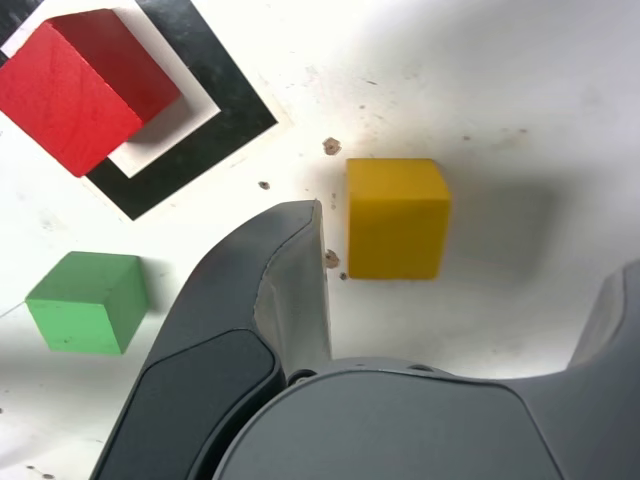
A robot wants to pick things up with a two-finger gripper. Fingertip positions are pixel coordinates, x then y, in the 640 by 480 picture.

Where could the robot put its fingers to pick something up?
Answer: [[322, 204], [455, 207]]

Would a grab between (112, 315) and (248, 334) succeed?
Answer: No

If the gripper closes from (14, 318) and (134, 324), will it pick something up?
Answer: No

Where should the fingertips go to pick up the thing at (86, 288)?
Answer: [[31, 281], [174, 293]]

